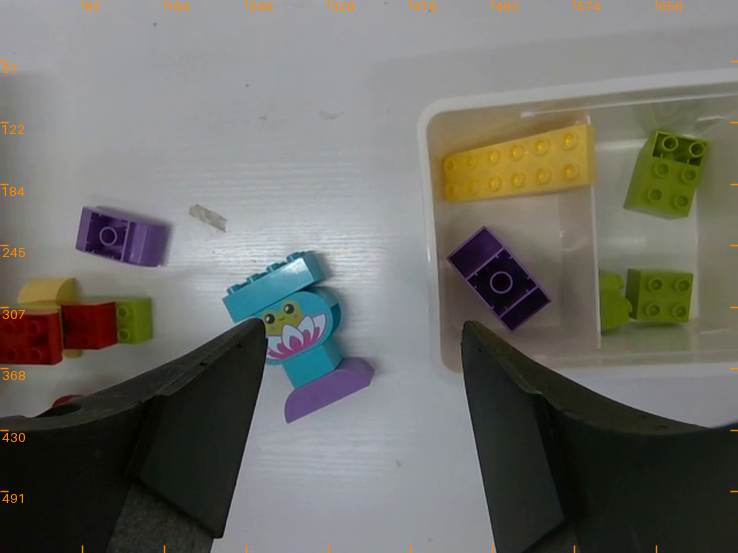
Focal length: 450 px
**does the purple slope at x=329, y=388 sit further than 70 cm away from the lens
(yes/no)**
no

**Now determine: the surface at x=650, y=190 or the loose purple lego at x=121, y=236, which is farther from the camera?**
the loose purple lego at x=121, y=236

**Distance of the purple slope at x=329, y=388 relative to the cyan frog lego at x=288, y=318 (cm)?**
5.4 cm

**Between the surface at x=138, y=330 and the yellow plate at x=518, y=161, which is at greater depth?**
the surface at x=138, y=330

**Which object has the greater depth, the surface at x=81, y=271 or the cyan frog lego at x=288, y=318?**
the surface at x=81, y=271

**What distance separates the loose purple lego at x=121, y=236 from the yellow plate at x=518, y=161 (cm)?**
27.5 cm

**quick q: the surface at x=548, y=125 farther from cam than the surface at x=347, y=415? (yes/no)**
no

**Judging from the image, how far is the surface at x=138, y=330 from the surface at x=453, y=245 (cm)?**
23.5 cm

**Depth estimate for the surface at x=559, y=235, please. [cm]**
30.4 cm

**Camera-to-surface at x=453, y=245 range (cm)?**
31.2 cm

